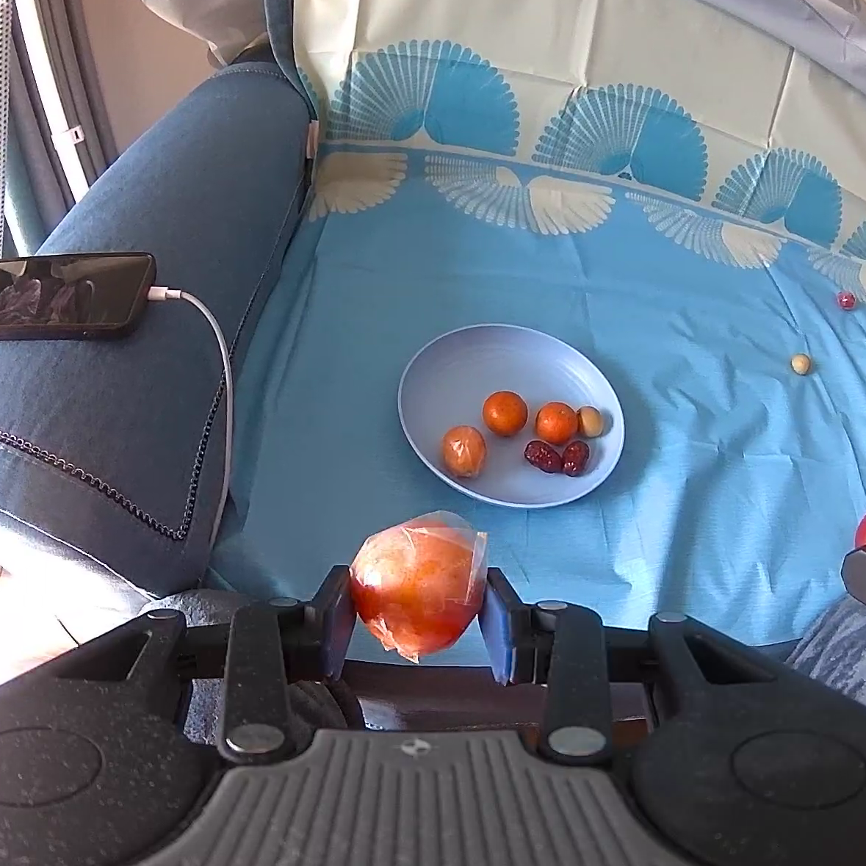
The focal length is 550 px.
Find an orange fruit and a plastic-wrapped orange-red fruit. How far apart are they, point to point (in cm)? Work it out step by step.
Orange fruit: at (502, 412), depth: about 44.5 cm
Plastic-wrapped orange-red fruit: at (417, 578), depth: about 13.4 cm
Difference in the image plane: about 9.2 cm
Depth difference = 44.5 - 13.4 = 31.1 cm
Straight-line distance = sqrt(difference in the image plane^2 + depth difference^2) = sqrt(9.2^2 + 31.1^2) = 32.4 cm
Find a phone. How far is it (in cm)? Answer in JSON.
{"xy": [41, 296], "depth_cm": 29.8}
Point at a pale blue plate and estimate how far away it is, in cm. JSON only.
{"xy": [445, 385], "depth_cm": 47.9}
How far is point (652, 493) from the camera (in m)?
0.433
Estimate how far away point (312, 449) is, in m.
0.429
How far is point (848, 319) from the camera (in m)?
0.611
